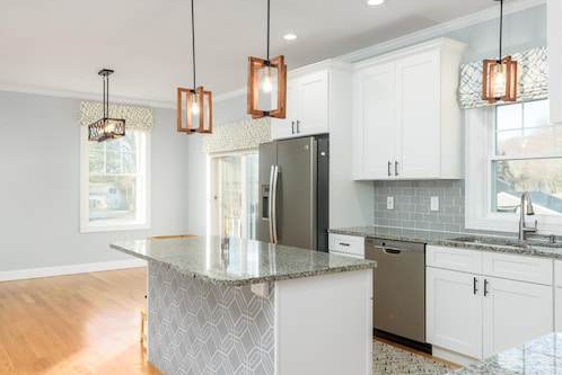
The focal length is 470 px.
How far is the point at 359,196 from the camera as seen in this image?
443 centimetres

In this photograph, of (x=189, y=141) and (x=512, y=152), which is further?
(x=189, y=141)

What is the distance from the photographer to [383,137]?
4.10 metres

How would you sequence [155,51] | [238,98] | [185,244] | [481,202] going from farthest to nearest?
[238,98] → [155,51] → [481,202] → [185,244]

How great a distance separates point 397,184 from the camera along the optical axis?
4.32m

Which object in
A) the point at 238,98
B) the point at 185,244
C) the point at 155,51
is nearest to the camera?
the point at 185,244

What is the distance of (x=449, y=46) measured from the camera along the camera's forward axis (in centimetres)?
369

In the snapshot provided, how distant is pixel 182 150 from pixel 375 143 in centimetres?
424

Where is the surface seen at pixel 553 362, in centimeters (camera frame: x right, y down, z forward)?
(60, 38, 104)

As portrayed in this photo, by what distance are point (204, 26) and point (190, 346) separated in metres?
2.60

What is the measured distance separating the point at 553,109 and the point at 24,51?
5169 millimetres

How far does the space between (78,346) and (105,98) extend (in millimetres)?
4110

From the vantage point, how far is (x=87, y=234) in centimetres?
674

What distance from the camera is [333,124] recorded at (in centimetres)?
423

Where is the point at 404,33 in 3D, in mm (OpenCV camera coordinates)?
(1086, -1359, 4168)

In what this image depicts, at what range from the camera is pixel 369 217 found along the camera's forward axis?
4.52 metres

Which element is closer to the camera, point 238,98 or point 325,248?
point 325,248

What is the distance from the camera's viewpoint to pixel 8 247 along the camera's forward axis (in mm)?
6141

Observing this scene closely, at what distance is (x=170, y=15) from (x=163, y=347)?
2522 millimetres

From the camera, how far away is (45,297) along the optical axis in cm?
525

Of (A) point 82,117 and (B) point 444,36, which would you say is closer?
(B) point 444,36

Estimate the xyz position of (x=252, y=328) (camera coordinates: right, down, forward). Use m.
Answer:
(-0.14, 0.69, 2.30)

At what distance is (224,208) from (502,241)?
4.35 metres
